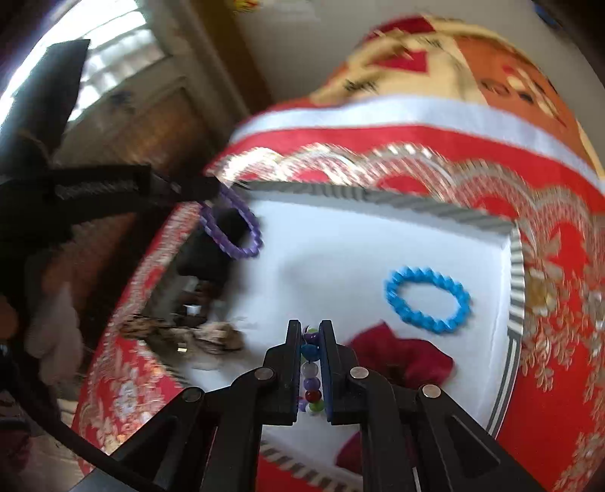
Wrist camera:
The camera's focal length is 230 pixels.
Which is closer to where the photo was taken from, pixel (447, 397) or pixel (255, 153)?
Of pixel (447, 397) and pixel (255, 153), the shallower in depth is pixel (447, 397).

Please compute the straight-line distance between pixel (466, 348) and pixel (344, 202).
The 3D distance between pixel (466, 348) and pixel (344, 202) comes to 17.6 centimetres.

Is pixel (250, 355) in excess of 30 centimetres from the lens? Yes or no?
No

Report the depth value at pixel (328, 276).
The range from the camera to pixel (328, 276) is 20.5 centimetres.

What depth would a depth sensor at the camera report for pixel (344, 202)?
Relative to the camera, pixel (344, 202) sits at a depth of 22.9 centimetres.

What's the range from the camera to pixel (466, 348)?
Pixel (466, 348) has a depth from the camera of 13.4 centimetres.

